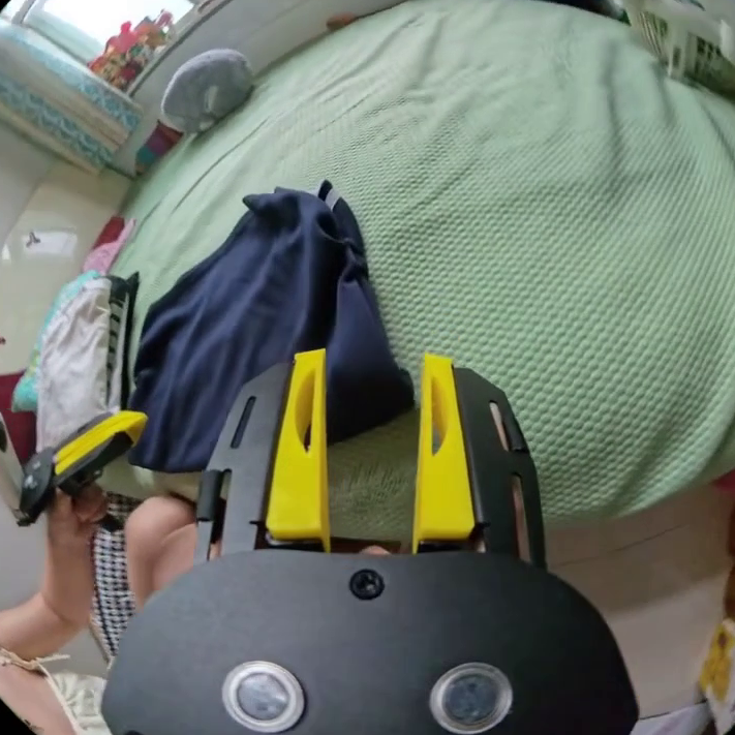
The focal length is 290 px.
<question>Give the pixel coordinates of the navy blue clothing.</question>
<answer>(282, 297)</answer>
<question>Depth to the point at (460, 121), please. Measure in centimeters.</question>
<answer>Around 24.2 cm.</answer>
